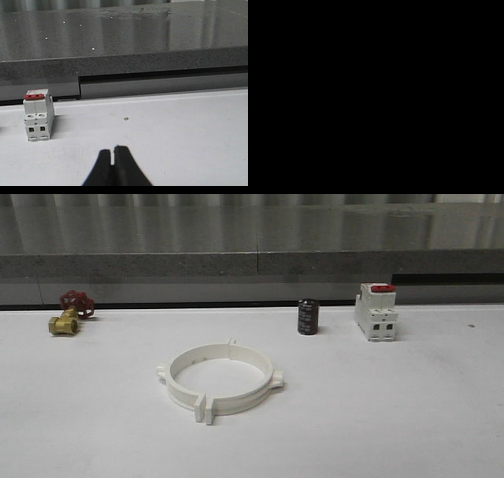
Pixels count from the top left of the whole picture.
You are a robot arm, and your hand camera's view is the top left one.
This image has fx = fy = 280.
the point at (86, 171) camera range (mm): 393
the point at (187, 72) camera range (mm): 603
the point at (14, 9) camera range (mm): 1061
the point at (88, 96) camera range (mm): 590
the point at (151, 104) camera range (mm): 566
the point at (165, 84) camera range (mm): 598
